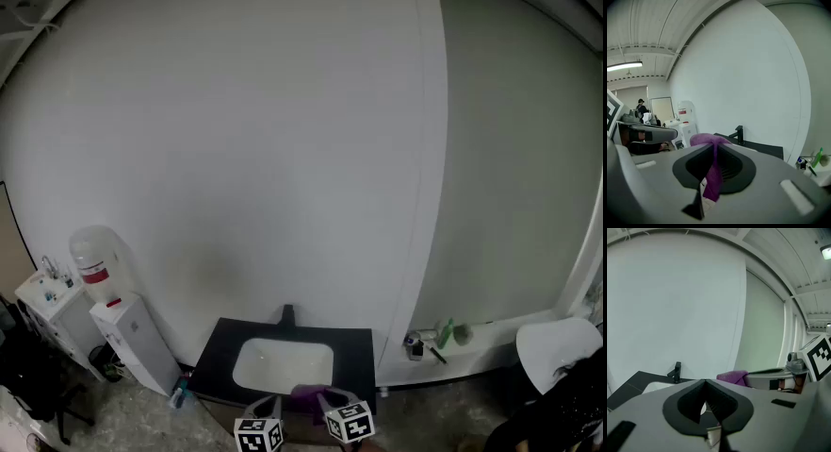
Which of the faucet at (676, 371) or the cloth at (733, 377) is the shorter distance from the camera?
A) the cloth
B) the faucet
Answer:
A) the cloth
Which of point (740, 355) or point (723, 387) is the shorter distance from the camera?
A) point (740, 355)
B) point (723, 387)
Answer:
B) point (723, 387)
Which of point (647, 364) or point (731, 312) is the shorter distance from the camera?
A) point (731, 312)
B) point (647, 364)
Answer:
B) point (647, 364)
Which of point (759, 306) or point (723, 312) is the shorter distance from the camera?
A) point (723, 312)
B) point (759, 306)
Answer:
A) point (723, 312)
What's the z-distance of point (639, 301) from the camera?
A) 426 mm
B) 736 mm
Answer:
A) 426 mm
